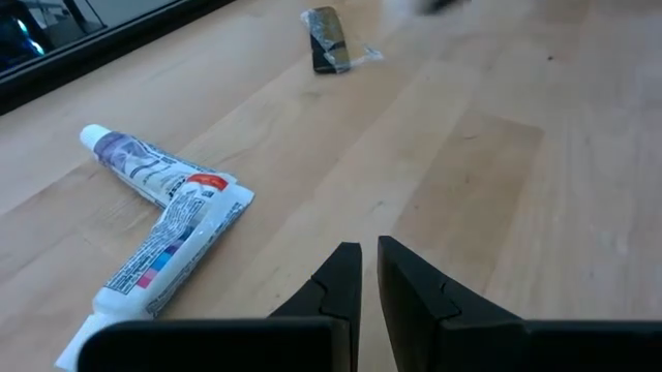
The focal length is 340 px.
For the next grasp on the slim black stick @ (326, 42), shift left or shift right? left
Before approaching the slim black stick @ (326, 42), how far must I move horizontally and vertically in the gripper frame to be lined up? left: 0.7in / up: 3.0in
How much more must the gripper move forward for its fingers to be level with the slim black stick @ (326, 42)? 8.7in
